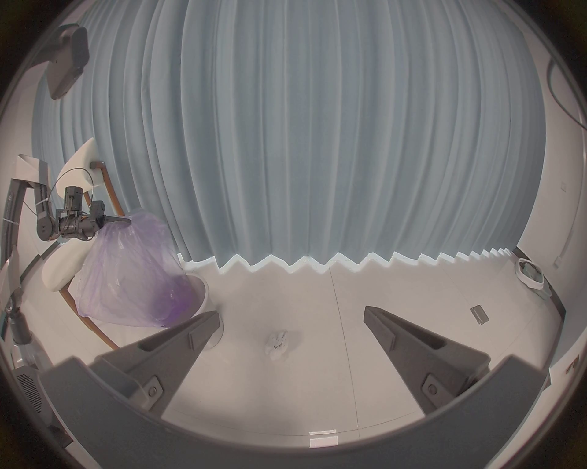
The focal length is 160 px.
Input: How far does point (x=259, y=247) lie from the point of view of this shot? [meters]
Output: 0.849 m.
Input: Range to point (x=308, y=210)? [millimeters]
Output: 777 mm.
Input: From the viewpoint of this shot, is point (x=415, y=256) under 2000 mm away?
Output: Yes.
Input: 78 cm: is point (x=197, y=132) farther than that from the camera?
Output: No.
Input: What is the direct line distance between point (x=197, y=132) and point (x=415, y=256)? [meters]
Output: 1.332 m.
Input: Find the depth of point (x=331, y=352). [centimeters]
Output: 49.6 cm.
